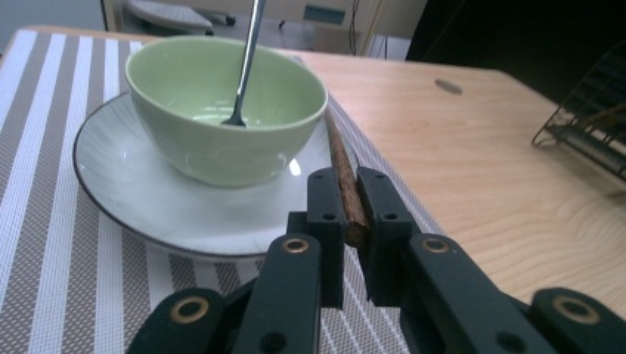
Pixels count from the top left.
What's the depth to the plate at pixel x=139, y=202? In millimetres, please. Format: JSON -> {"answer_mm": 188}
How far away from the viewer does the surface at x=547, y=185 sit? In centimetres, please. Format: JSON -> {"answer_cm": 35.6}
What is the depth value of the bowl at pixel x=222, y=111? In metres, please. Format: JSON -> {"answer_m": 0.249}
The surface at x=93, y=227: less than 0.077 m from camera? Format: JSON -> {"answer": false}
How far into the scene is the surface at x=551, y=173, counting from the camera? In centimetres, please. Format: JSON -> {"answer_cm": 38.2}
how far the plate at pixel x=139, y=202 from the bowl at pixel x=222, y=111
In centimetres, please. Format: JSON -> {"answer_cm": 9.6}
